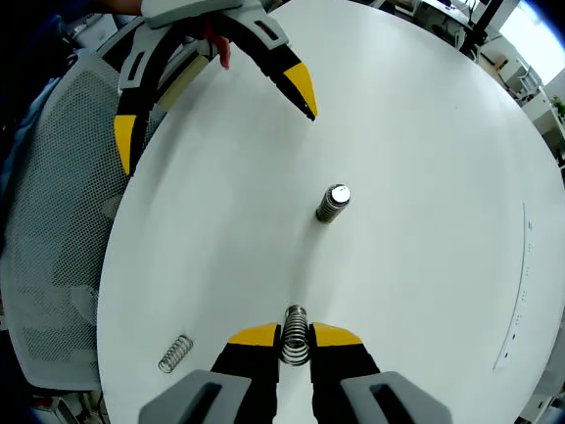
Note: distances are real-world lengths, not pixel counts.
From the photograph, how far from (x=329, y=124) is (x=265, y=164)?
79 millimetres

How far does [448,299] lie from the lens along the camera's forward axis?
5.86 inches

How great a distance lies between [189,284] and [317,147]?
6.82 inches

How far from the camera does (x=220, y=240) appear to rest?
0.172 metres

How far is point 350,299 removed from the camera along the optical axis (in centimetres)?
15.6

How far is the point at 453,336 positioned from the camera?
13.7 cm

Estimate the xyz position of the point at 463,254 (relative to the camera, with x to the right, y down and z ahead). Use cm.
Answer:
(19.8, 4.2, 15.9)

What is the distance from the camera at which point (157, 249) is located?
17.1 centimetres

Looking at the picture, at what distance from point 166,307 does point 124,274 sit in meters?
0.065

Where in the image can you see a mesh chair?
(48, 240)

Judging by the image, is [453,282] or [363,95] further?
[363,95]

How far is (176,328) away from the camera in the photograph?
0.153 meters

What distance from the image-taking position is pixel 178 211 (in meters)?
0.179

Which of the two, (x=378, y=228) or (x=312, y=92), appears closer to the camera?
(x=312, y=92)

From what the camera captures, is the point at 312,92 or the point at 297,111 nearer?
the point at 312,92

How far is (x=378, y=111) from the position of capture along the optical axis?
0.201 m

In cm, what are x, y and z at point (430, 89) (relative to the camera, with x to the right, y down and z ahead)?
(22.1, -19.7, 21.6)

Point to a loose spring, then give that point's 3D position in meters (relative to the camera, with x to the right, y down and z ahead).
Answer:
(176, 352), at (-0.100, 0.125, 0.139)

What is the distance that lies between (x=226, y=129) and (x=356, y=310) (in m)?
0.213
